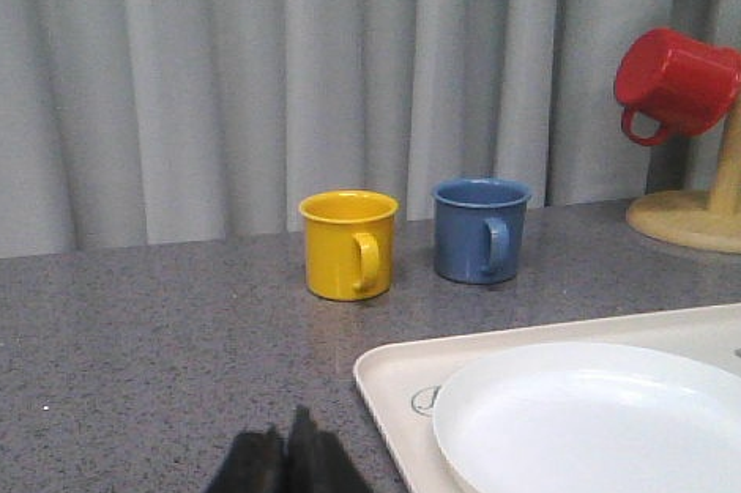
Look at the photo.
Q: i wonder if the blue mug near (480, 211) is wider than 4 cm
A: yes
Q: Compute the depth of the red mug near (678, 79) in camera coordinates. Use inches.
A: 24.2 in
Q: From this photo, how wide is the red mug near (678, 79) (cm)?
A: 9.2 cm
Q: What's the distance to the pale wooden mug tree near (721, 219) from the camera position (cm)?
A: 68.9 cm
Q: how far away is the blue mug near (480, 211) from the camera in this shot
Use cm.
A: 58.1 cm
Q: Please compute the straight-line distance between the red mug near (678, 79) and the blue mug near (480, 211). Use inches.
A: 7.8 in
